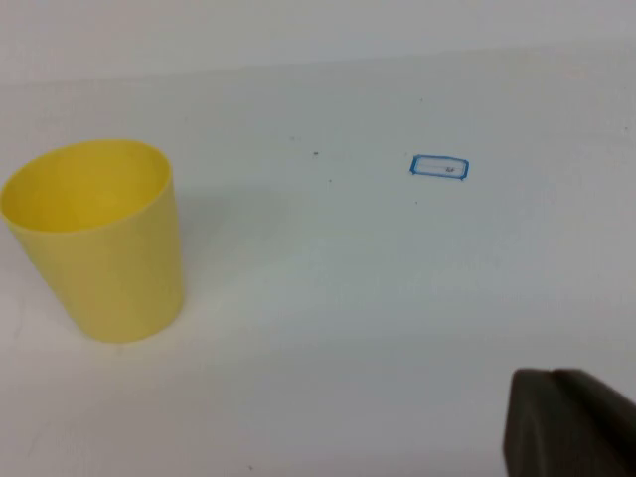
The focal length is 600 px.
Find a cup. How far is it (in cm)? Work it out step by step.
Location: (89, 209)
Edge pixels: (80, 143), (105, 341)
Size in the image = √((105 − 80)² + (341 − 143)²) = 200 px
Actual size ≈ 10.6 cm
Distance = focal length × actual size / size in the image = 600 × 10.6 / 200 = 31.8 cm
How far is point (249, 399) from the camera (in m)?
0.30
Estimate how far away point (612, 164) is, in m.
0.42
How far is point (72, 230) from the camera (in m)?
0.33
